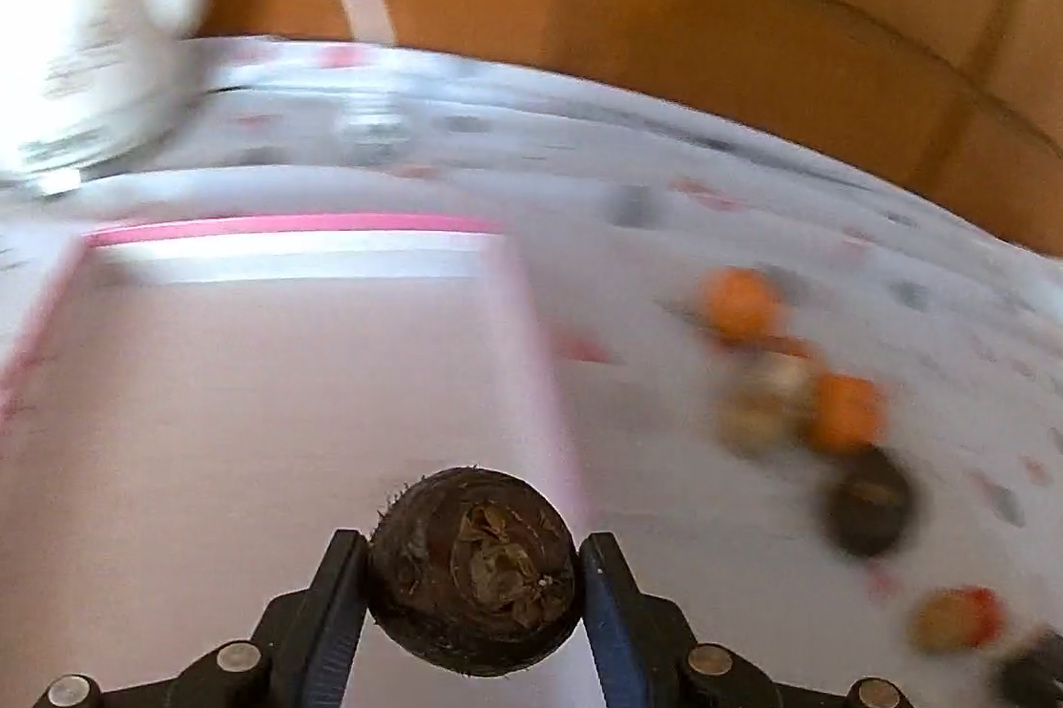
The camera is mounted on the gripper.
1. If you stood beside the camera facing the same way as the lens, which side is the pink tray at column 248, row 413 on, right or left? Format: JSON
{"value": "left"}
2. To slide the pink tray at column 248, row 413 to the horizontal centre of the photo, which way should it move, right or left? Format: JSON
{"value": "right"}
